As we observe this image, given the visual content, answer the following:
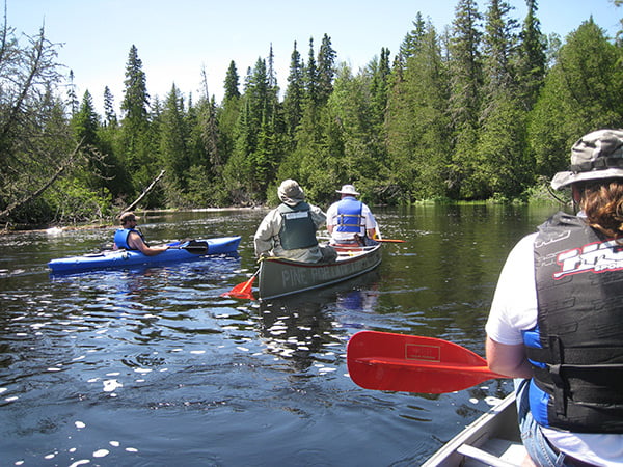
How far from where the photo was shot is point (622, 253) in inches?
68.1

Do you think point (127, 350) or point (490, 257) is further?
point (490, 257)

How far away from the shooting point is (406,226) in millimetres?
21969

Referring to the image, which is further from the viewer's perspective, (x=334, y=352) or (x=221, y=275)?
(x=221, y=275)

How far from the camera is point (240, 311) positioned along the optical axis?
7.53m

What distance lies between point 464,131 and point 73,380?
44.4 m

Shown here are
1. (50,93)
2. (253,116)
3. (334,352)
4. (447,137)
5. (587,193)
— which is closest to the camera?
(587,193)

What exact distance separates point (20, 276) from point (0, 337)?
17.1 ft

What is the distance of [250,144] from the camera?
61.7 m

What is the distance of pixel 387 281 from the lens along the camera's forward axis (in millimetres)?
9719

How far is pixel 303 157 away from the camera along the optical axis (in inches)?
2104

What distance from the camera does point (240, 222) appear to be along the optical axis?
28.8m

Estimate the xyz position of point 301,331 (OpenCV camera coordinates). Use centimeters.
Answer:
(-13, 129, 645)

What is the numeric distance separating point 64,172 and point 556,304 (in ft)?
67.5

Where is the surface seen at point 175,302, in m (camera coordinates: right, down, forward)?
(-2.27, 1.16, 8.23)

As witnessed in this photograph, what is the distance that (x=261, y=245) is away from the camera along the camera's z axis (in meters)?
8.24

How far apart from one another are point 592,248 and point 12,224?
24.6 meters

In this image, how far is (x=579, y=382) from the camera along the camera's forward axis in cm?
178

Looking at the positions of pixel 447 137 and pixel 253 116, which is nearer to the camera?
pixel 447 137

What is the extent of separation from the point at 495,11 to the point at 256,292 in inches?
1815

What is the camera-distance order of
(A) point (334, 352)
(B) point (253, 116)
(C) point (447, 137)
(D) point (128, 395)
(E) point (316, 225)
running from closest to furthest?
(D) point (128, 395)
(A) point (334, 352)
(E) point (316, 225)
(C) point (447, 137)
(B) point (253, 116)

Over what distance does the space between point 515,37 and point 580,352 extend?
5118cm

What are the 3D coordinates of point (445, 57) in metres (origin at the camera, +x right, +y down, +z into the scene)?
(15.57, -20.38, 56.84)
